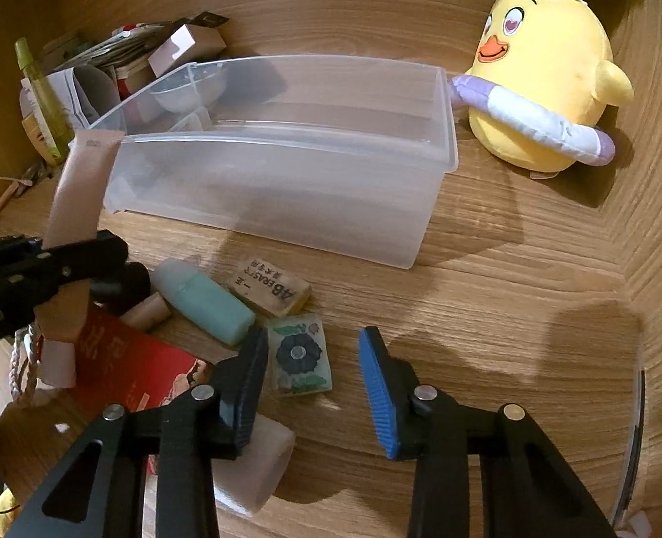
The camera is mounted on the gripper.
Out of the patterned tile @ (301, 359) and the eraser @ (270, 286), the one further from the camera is the eraser.
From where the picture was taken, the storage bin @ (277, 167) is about 132 mm away.
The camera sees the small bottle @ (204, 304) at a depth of 143 mm.
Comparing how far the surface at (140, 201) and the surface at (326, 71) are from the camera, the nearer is the surface at (140, 201).
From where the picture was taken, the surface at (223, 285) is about 165 mm away.
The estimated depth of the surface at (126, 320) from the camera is 133 mm.
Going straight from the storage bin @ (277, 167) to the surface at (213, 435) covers 113 mm.
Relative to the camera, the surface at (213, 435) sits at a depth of 62 mm.
